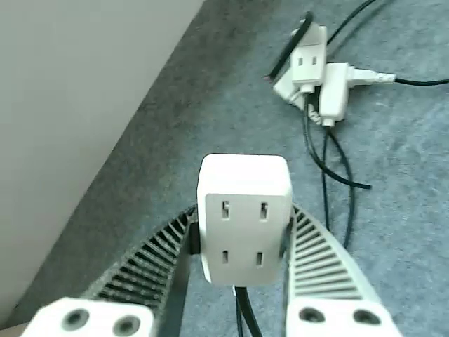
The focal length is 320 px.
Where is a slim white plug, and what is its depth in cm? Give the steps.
Position in the image: (243, 192)
Opposite edges: (198, 220), (289, 220)
Apparent span = 289 - 198 = 91 px
Physical span ≈ 3.2 cm
Distance = focal length · physical span / apparent span = 320 · 3.2 / 91 = 11.3 cm
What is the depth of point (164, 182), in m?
0.408
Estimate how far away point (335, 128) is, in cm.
30.8
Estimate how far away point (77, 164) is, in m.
0.445
